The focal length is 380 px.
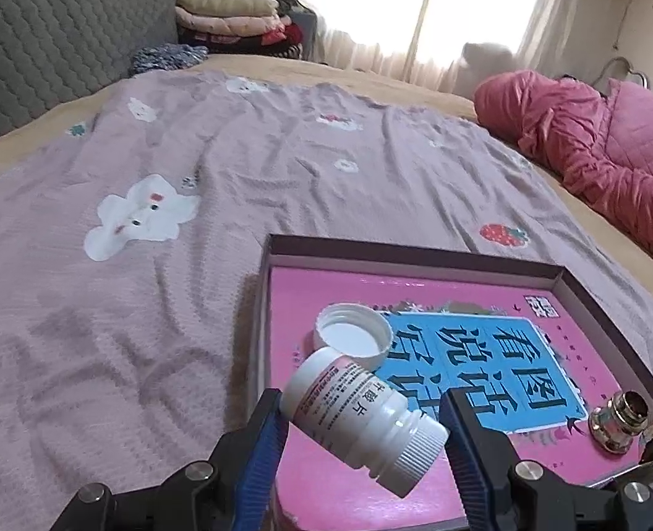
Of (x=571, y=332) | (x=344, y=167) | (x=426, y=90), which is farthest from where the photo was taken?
(x=426, y=90)

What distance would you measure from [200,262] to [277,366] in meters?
0.120

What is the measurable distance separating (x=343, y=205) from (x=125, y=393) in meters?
0.311

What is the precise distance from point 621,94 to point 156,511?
1272 millimetres

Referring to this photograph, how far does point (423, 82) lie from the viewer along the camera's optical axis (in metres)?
2.586

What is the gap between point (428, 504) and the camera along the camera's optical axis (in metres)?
0.160

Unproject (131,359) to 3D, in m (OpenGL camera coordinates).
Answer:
(-0.124, -0.055, -0.211)

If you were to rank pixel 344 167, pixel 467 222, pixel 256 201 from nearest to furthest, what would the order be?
1. pixel 256 201
2. pixel 467 222
3. pixel 344 167

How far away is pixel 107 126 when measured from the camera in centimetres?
47.4

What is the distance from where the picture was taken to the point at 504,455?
0.249 ft

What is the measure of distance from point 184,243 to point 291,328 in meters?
0.134

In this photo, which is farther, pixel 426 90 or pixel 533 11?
pixel 533 11

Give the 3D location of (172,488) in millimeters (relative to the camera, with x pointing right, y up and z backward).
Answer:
(-35, -47, -68)

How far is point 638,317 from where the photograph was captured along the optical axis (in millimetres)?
347

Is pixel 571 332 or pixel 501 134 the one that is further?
pixel 501 134

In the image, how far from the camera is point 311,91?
0.862 metres

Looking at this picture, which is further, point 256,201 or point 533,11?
point 533,11

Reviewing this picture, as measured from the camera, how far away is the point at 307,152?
0.539 meters

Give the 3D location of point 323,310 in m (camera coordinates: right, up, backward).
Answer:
(-0.002, -0.030, -0.250)

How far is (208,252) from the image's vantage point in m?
0.308

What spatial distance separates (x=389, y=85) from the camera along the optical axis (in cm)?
142.0

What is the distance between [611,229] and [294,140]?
67.1 centimetres

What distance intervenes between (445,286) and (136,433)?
0.884ft
